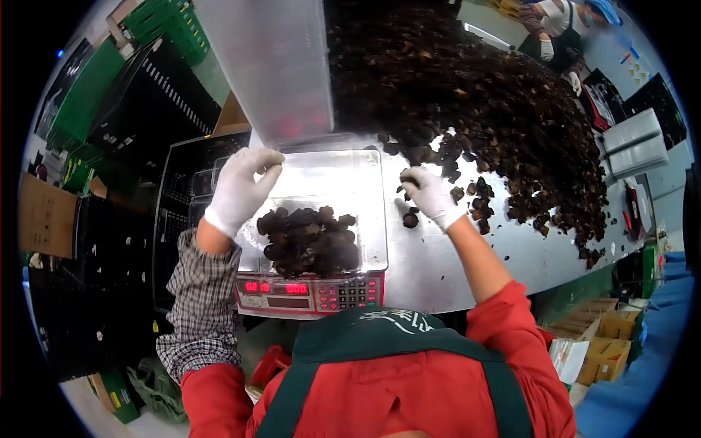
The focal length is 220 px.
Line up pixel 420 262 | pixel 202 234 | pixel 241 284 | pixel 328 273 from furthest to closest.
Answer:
pixel 420 262 > pixel 241 284 > pixel 328 273 > pixel 202 234

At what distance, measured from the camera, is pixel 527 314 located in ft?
0.763

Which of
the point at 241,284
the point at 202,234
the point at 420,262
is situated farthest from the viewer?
the point at 420,262

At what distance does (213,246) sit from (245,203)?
0.065m

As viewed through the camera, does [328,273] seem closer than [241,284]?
Yes

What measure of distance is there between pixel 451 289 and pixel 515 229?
0.251 metres

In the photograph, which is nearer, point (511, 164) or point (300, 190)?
point (300, 190)

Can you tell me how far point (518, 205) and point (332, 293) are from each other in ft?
1.683

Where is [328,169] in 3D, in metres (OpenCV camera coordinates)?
(-0.055, -0.093, 0.397)

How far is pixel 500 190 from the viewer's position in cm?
51.1

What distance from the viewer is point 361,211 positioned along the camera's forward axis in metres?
0.376

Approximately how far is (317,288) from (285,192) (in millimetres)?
183

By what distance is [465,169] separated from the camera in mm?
523

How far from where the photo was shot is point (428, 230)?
0.488 m

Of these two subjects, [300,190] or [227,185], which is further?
[300,190]

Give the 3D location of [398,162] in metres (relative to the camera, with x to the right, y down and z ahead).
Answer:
(0.096, -0.141, 0.521)

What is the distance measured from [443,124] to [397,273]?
41.1cm

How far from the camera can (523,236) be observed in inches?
19.34

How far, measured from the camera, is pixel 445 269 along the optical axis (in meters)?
0.467

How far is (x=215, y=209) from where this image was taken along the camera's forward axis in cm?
22.0

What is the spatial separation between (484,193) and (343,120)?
39.3 cm

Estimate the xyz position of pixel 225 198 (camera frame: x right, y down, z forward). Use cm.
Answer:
(-14.9, -2.5, 21.9)

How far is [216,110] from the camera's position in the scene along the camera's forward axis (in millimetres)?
1218
